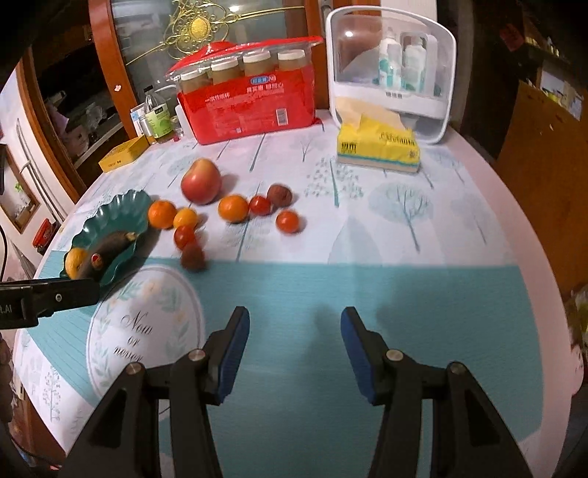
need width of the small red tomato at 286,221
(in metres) 0.027 metres
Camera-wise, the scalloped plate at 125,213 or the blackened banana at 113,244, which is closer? the blackened banana
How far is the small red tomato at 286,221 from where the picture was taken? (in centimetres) 25.2 centimetres
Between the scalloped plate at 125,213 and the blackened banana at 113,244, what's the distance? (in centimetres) 10.8 centimetres
